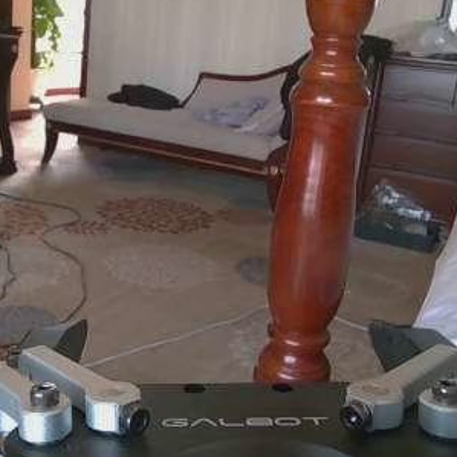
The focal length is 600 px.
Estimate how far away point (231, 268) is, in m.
2.38
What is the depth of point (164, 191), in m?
3.36
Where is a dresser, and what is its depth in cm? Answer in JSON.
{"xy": [437, 115], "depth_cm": 298.3}
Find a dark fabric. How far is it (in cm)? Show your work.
Position in the image: (145, 97)
Endpoints: (119, 91), (179, 103)
Size in the image = sqrt((179 - 119)^2 + (103 - 91)^2) = 61 px
Actual size ≈ 41.4 cm
Depth = focal length * actual size / size in the image = 600 * 41.4 / 61 = 407.2 cm
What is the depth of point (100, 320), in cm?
185.6
